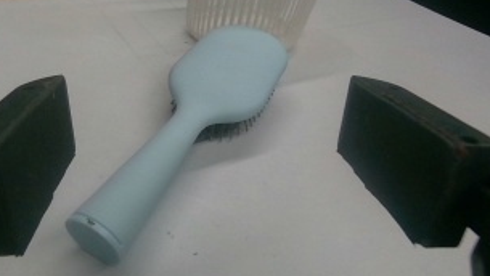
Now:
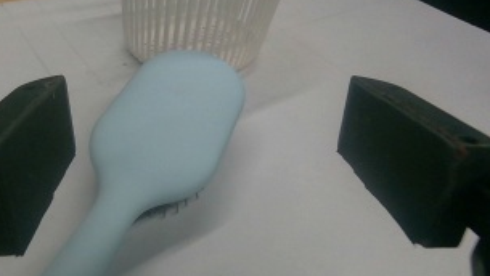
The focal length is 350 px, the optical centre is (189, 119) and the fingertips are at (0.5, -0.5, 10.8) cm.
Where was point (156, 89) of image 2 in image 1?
[218, 46]
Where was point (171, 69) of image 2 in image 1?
[228, 36]
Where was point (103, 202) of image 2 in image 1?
[179, 115]
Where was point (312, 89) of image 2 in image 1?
[341, 73]
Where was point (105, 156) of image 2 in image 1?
[180, 85]
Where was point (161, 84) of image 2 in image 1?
[222, 44]
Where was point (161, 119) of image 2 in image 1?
[222, 65]
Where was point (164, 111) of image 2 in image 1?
[225, 61]
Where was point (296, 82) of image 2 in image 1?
[328, 67]
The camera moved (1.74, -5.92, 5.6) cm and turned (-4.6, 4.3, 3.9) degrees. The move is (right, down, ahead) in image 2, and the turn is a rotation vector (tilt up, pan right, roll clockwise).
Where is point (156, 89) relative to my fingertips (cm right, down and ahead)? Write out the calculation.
Same point in image 1: (218, 46)
Lens distortion: small
Corrected for the turn = (218, 46) rotated by (4.6, -4.3, -3.9) degrees = (186, 15)
Disparity in y = 15 - 89 = -74 px
Pixels from centre = 15 - 119 = -104 px
Depth = (focal length * move down - pixels from centre * move ahead) / disparity = (350 * (-5.92) - (-104) * 5.6) / (-74) = (-2072 - (-582.4)) / (-74) = -1489.6 / (-74) = 20.1 cm
Right of the camera = (x - centre x) * depth / focal length = (156 - 189) * 20.1 / 350 = -1.9 cm
Down from the camera = (y - centre y) * depth / focal length = (89 - 119) * 20.1 / 350 = -1.7 cm
From the fingertips = (right, down, depth) - fingertips = (-1.9, -1.7, 20.1) - (0.5, -0.5, 10.8) = (-2.4, -1.2, 9.3) cm
Between the fingers? no
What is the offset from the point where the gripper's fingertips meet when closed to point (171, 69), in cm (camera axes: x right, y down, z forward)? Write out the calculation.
Same point in image 1: (228, 36)
Lens distortion: small
Corrected for the turn = (228, 36) rotated by (4.6, -4.3, -3.9) degrees = (195, 5)
Disparity in y = 5 - 69 = -64 px
Pixels from centre = 5 - 119 = -114 px
Depth = (focal length * move down - pixels from centre * move ahead) / disparity = (350 * (-5.92) - (-114) * 5.6) / (-64) = (-2072 - (-638.4)) / (-64) = -1433.6 / (-64) = 22.4 cm
Right of the camera = (x - centre x) * depth / focal length = (171 - 189) * 22.4 / 350 = -1.2 cm
Down from the camera = (y - centre y) * depth / focal length = (69 - 119) * 22.4 / 350 = -3.2 cm
From the fingertips = (right, down, depth) - fingertips = (-1.2, -3.2, 22.4) - (0.5, -0.5, 10.8) = (-1.7, -2.7, 11.6) cm
Between the fingers? no
